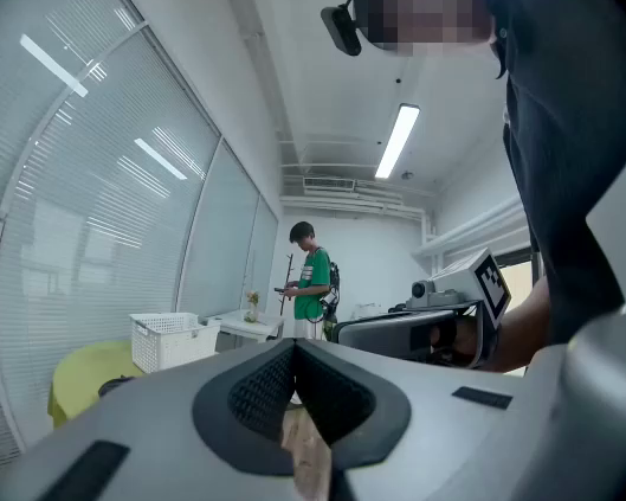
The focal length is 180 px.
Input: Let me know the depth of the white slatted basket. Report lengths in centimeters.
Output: 47
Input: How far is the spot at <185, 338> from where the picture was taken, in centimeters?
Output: 54
